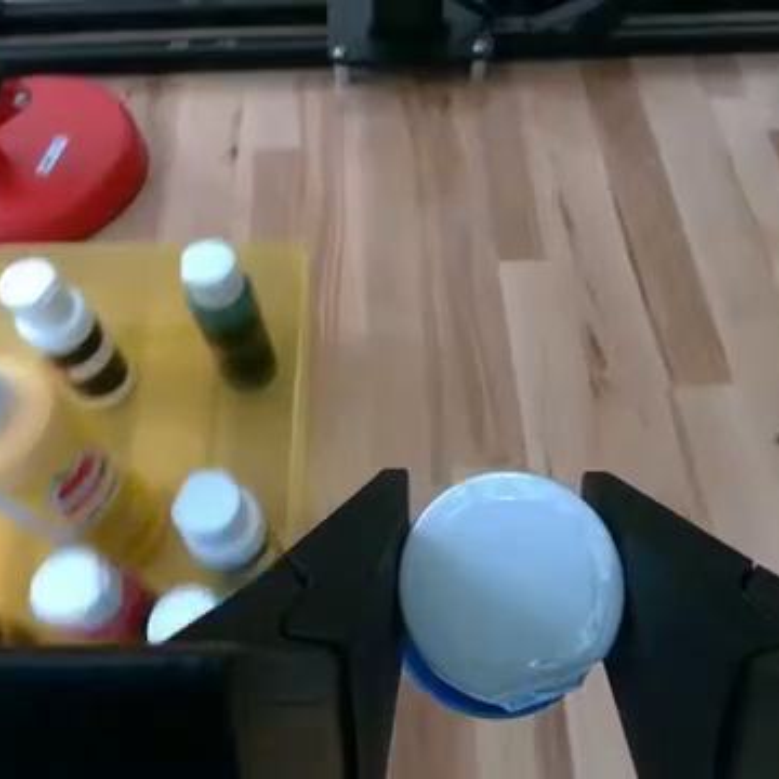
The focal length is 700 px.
Input: A person stands in front of the camera, facing it. Which of their hands, left or right, is nearer to the small white-capped bottle @ (x=53, y=317)?
Output: right
Input: Would shoving the yellow tray @ (x=187, y=425) rightward bring it closer to the middle of the picture?
Output: yes
